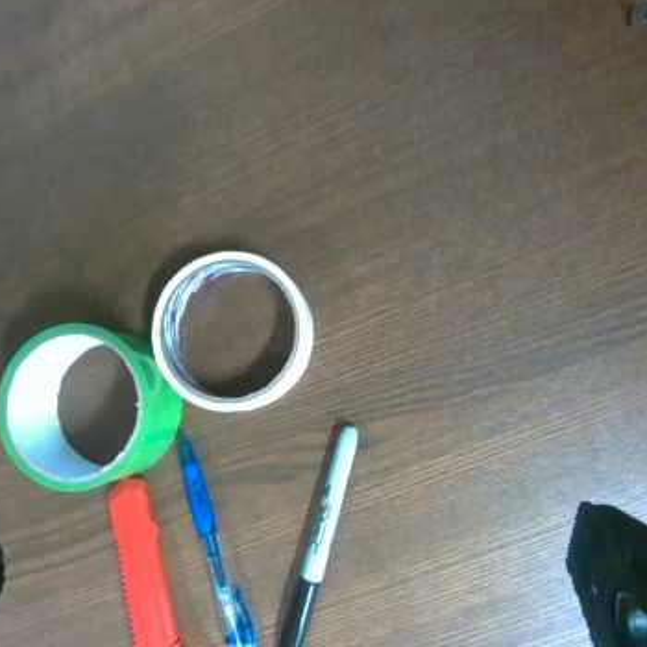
Suppose the photo fades out column by column, beginning on the right. Is the green tape roll gone before the middle of the picture? Format: JSON Answer: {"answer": "no"}
A person stands in front of the camera, facing it. Which of their hands, right or left, is farther from the green tape roll? Format: JSON Answer: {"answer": "left"}
